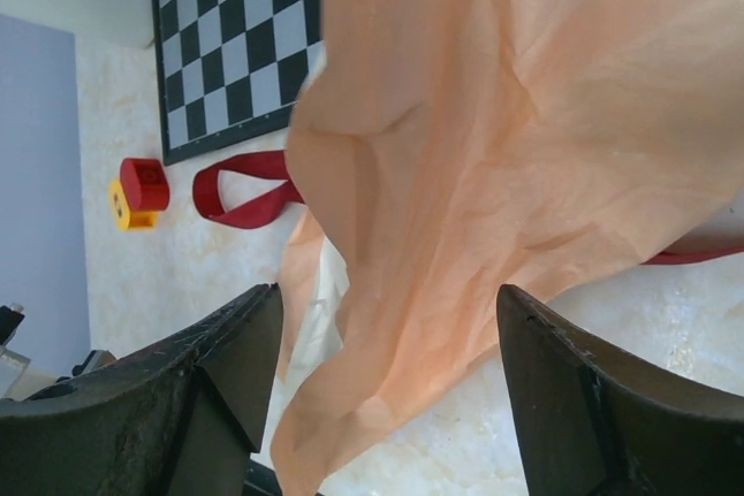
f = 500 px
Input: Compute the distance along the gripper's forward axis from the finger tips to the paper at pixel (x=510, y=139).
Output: The fingertips would draw even with the paper at pixel (x=510, y=139) after a forward move of 10.7 cm.
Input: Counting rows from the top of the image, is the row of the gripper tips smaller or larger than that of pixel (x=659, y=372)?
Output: The row number is smaller for the gripper tips.
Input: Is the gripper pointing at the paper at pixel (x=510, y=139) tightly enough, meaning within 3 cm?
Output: No.
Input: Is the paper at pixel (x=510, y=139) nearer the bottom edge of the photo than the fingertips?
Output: No.
